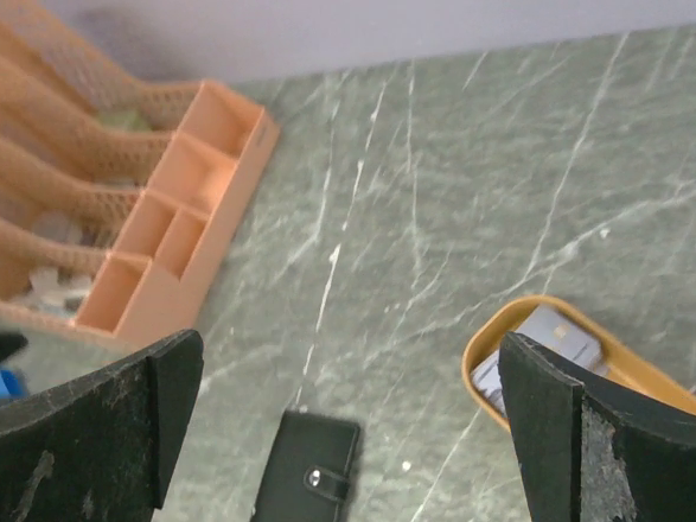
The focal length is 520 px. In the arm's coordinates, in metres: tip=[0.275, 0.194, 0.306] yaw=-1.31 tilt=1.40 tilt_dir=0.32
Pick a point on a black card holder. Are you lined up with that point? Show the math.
Black card holder: pixel (298, 515)
Going straight down, the gripper lands at: (490, 491)
Error right in the image ≈ -0.155 m
Error up in the image ≈ -0.015 m
Image right, in the arm's axes = (cos(yaw), sin(yaw)) = (cos(-1.31), sin(-1.31)) = (0.258, -0.966)
Image up, in the arm's axes = (-sin(yaw), cos(yaw)) = (0.966, 0.258)
Move = error right × image right + error up × image up = -0.155 × (0.258, -0.966) + (-0.015) × (0.966, 0.258) = (-0.054, 0.146) m
Goal = tip + move = (0.275, 0.194) + (-0.054, 0.146) = (0.221, 0.340) m
Length of the move = √((-0.054)² + 0.146²) = 0.156 m
Lined up (within 0.02 m)? 0.156 ≥ 0.02, so no
